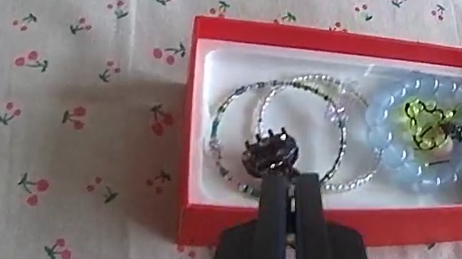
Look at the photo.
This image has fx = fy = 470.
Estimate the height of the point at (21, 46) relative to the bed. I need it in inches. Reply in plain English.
Its height is 0.0 in.
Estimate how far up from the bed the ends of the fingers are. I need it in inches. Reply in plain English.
The tips are 3.4 in up.
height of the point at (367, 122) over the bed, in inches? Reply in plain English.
Its height is 1.1 in.
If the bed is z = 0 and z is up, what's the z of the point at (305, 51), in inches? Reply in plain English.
Its height is 1.2 in.
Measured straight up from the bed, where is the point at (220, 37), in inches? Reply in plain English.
Its height is 1.3 in.
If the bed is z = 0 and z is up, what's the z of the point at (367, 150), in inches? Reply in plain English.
Its height is 1.1 in.
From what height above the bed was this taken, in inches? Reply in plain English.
The camera is at 8.2 in.
